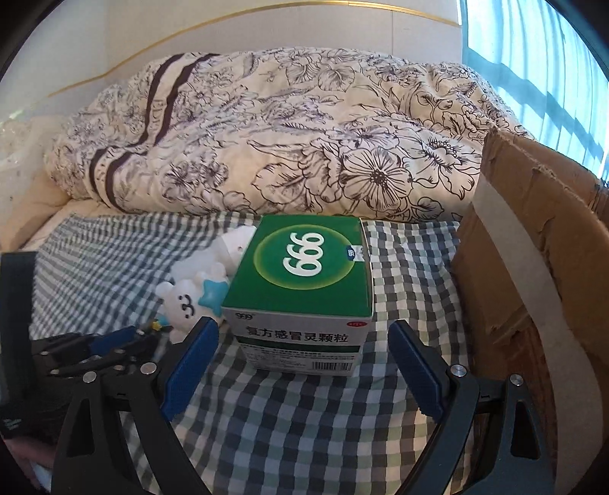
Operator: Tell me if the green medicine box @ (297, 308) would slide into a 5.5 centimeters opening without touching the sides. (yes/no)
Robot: no
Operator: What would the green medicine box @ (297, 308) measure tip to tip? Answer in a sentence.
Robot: In the real world, the longest dimension of the green medicine box @ (297, 308) is about 11.2 centimeters.
